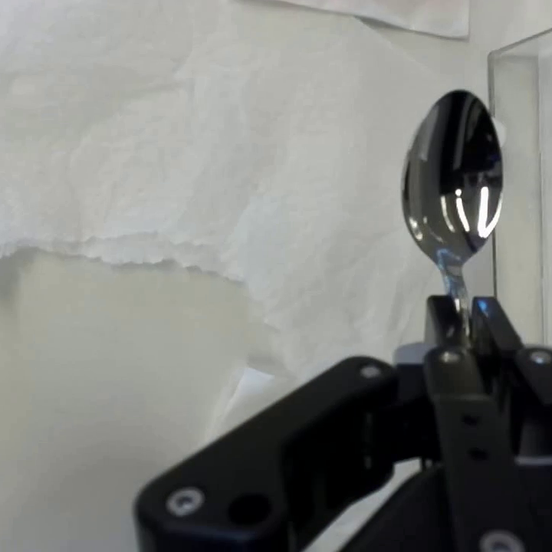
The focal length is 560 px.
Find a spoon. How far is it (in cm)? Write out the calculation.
Location: (452, 176)
Endpoints: (402, 193), (501, 202)
Apparent size = √((501 - 402)² + (202 - 193)²) = 99 px
Physical size ≈ 3.3 cm
Depth = focal length × physical size / apparent size = 560 × 3.3 / 99 = 18.7 cm
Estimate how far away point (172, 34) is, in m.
0.229
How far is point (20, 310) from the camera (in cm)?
21.9
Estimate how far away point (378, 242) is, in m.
0.281
